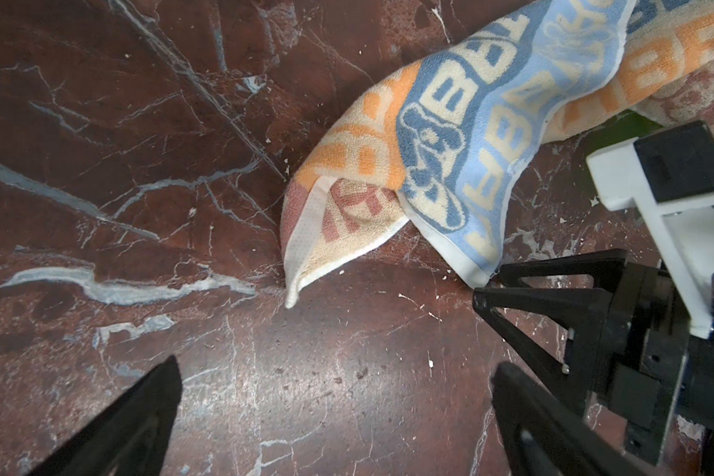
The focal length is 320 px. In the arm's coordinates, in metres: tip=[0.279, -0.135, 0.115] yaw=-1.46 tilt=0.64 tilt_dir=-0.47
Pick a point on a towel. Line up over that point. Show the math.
Towel: pixel (708, 62)
Spot straight below the gripper: (263, 298)
Offset right in the image: about 0.321 m
Offset up in the image: about 0.154 m
Image right, in the arm's axes = (cos(yaw), sin(yaw)) = (cos(-1.46), sin(-1.46)) = (0.111, -0.994)
Image up, in the arm's axes = (-sin(yaw), cos(yaw)) = (0.994, 0.111)
Move = offset right * image right + offset up * image up = 0.321 * (0.111, -0.994) + 0.154 * (0.994, 0.111) = (0.189, -0.302) m
Goal = tip + move = (0.279, -0.135) + (0.189, -0.302) = (0.468, -0.437) m
Distance to move = sqrt(0.189^2 + (-0.302)^2) = 0.356 m
Lined up before the move (within 0.02 m)? 0.356 >= 0.02, so no
